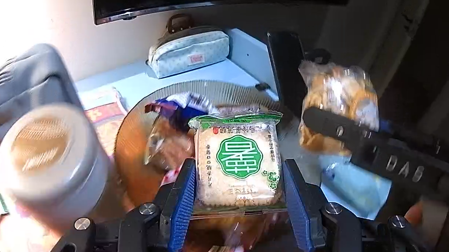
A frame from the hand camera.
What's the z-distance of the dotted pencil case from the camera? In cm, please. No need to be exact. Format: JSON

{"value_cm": 47}

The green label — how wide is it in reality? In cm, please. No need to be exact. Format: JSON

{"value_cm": 2}

